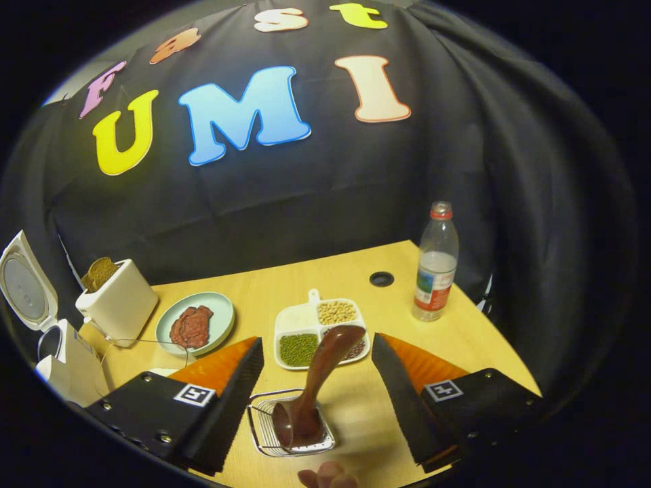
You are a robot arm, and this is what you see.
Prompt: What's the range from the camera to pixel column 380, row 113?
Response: 48.1 centimeters, roughly.

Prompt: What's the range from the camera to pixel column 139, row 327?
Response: 34.4 centimeters, roughly.

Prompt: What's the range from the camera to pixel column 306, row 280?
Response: 49.7 centimeters, roughly.

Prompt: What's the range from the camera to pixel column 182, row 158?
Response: 46.2 centimeters, roughly.

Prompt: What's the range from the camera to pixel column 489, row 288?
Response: 64.8 centimeters, roughly.

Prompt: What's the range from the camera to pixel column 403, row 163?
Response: 54.4 centimeters, roughly.

